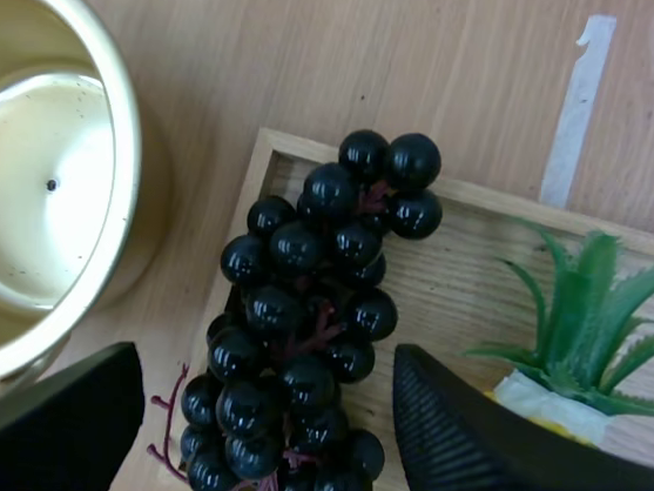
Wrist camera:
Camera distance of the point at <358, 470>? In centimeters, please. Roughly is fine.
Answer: 17 cm
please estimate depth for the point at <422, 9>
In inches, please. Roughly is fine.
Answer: 8 in
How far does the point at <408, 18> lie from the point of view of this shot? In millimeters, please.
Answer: 211 mm
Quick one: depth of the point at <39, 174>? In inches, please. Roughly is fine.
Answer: 9 in
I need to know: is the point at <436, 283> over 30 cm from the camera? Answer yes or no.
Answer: No
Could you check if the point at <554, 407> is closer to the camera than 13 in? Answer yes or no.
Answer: Yes
